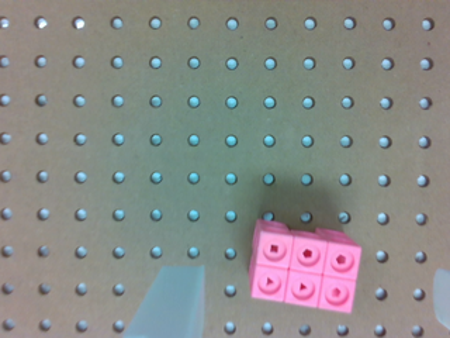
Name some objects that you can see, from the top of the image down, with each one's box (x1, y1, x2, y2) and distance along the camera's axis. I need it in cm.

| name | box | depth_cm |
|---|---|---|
| pink plastic block | [252, 220, 290, 249] | 26.2 |
| pink plastic block | [253, 224, 292, 269] | 24.9 |
| pink plastic block | [316, 230, 361, 280] | 24.5 |
| pink plastic block | [290, 231, 328, 275] | 24.6 |
| pink plastic block | [250, 265, 288, 301] | 24.3 |
| pink plastic block | [284, 270, 322, 307] | 24.4 |
| pink plastic block | [318, 276, 356, 313] | 24.7 |

